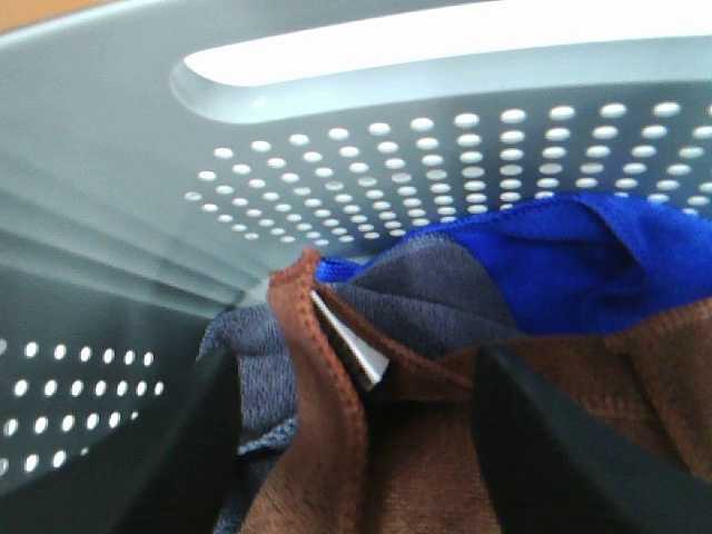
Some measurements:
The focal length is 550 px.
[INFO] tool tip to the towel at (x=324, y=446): 2.1 cm
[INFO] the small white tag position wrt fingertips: Right 0.0 cm, up 0.1 cm, forward 1.3 cm
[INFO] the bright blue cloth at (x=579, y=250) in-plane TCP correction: Right 7.4 cm, up 0.7 cm
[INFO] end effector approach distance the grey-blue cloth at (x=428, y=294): 6.6 cm
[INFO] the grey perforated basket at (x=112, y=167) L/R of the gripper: Left
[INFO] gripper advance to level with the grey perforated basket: 4.0 cm
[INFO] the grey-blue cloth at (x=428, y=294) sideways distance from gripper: Right 2.6 cm
